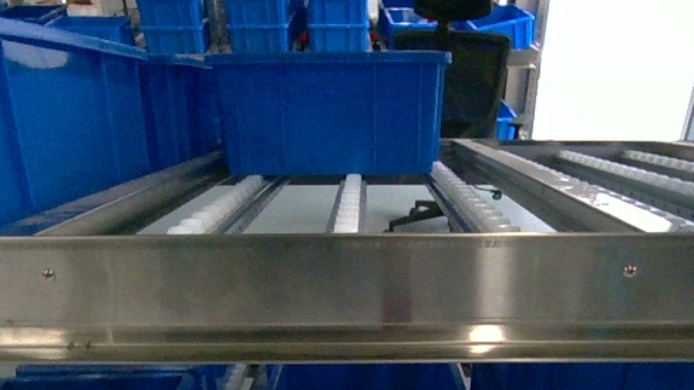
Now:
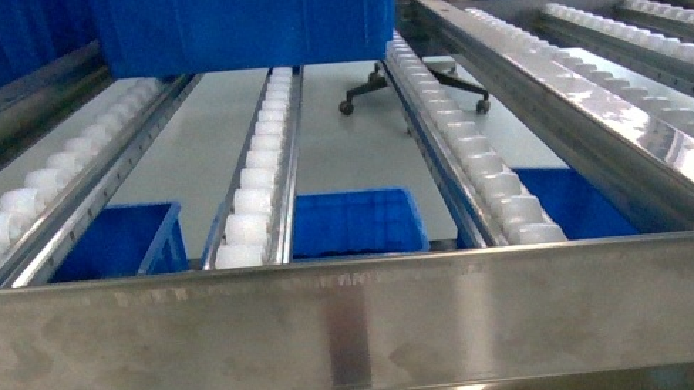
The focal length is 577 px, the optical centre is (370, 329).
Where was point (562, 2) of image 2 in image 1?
[573, 150]
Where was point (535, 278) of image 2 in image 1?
[518, 250]
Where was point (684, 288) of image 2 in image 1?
[610, 264]
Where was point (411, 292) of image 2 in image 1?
[445, 253]
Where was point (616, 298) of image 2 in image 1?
[568, 267]
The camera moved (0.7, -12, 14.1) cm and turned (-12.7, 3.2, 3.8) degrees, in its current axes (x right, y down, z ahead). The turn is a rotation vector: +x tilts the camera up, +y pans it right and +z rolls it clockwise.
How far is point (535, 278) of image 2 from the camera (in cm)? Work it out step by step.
Match in image 1: (518, 250)
Lens distortion: small
With the camera's turn undone = (518, 250) rotated by (12.7, -3.2, -3.8) degrees = (482, 106)
Parallax in y = 106 − 278 = -172 px
Pixels from centre = 106 − 329 = -223 px
Depth = (focal length × move down − pixels from centre × move ahead) / parallax = (577 × (-12) − (-223) × 14.1) / (-172) = (-6924 − (-3144.3)) / (-172) = -3779.7 / (-172) = 22.0 cm
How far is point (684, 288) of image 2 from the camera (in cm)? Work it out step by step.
Match in image 1: (610, 264)
Lens distortion: small
With the camera's turn undone = (610, 264) rotated by (12.7, -3.2, -3.8) degrees = (575, 116)
Parallax in y = 116 − 288 = -172 px
Pixels from centre = 116 − 329 = -213 px
Depth = (focal length × move down − pixels from centre × move ahead) / parallax = (577 × (-12) − (-213) × 14.1) / (-172) = (-6924 − (-3003.3)) / (-172) = -3920.7 / (-172) = 22.8 cm
